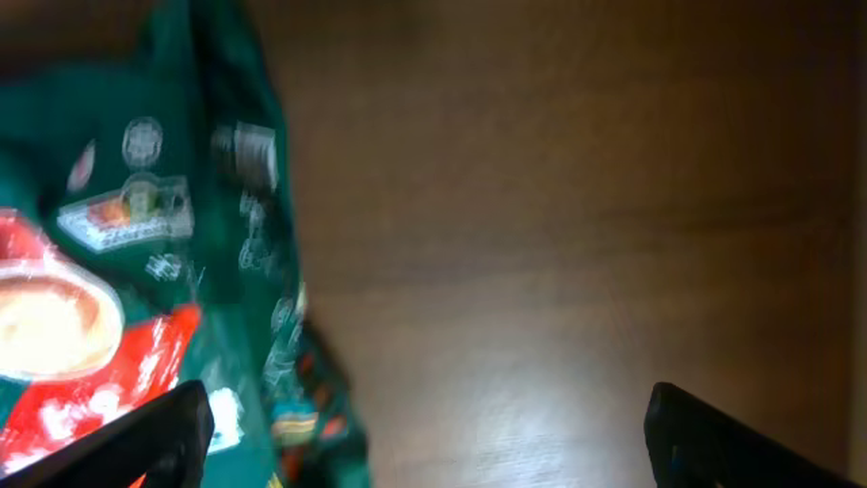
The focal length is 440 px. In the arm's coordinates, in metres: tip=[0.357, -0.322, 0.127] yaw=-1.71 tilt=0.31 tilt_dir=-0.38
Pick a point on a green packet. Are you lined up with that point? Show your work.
Green packet: at (149, 231)
Going straight down, the gripper lands at: (411, 276)
Offset right in the image ≈ -0.087 m
Offset up in the image ≈ 0.031 m
Image right, in the arm's axes = (cos(yaw), sin(yaw)) = (cos(-1.71), sin(-1.71)) = (-0.139, -0.990)
Image up, in the arm's axes = (-sin(yaw), cos(yaw)) = (0.990, -0.139)
Move = offset right * image right + offset up * image up = -0.087 * (-0.139, -0.990) + 0.031 * (0.990, -0.139) = (0.043, 0.082) m
Target = tip + move = (0.357, -0.322) + (0.043, 0.082) = (0.400, -0.240) m
Length of the move = sqrt(0.043^2 + 0.082^2) = 0.093 m
Lined up (within 0.02 m)? 0.093 >= 0.02, so no
